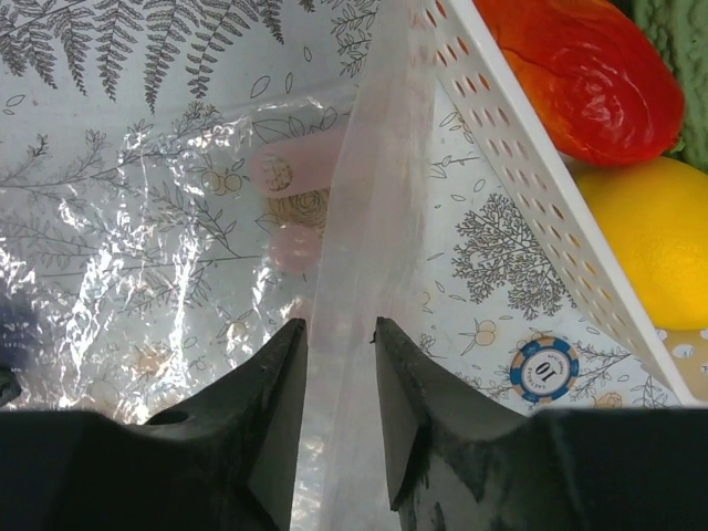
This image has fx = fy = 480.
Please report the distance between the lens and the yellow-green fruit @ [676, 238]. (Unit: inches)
7.5 in
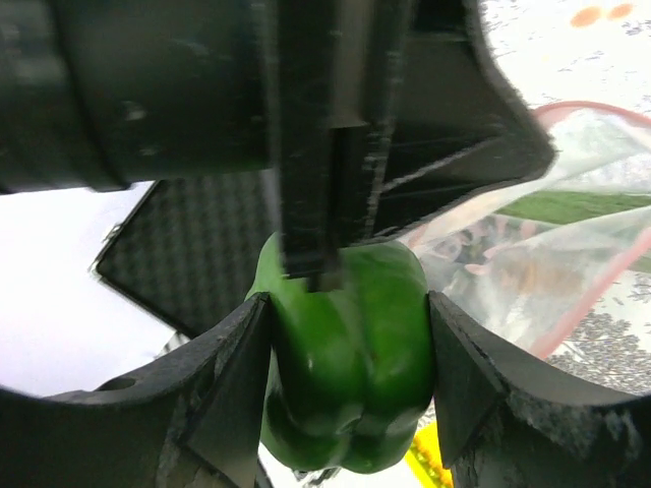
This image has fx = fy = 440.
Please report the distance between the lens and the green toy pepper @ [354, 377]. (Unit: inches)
4.6 in
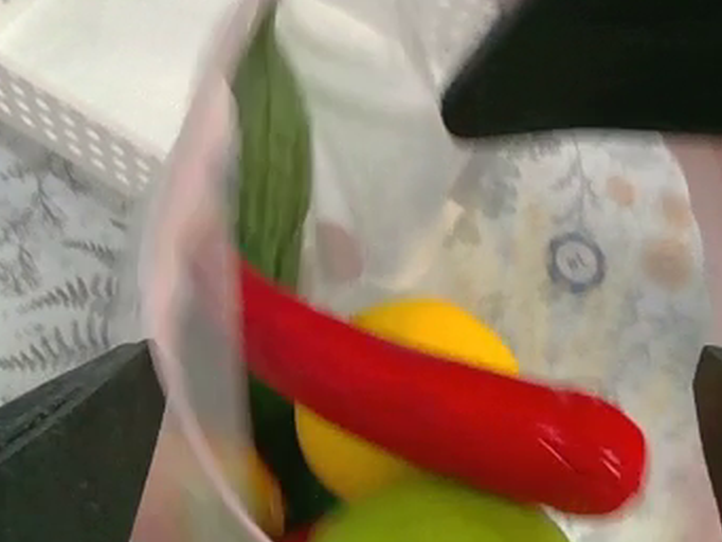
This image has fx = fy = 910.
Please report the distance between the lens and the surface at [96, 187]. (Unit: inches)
20.4 in
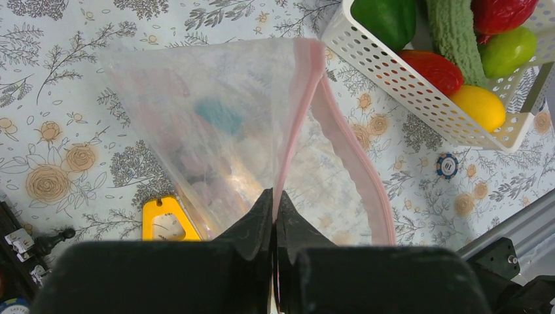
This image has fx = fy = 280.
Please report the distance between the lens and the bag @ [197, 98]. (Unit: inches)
12.3 in
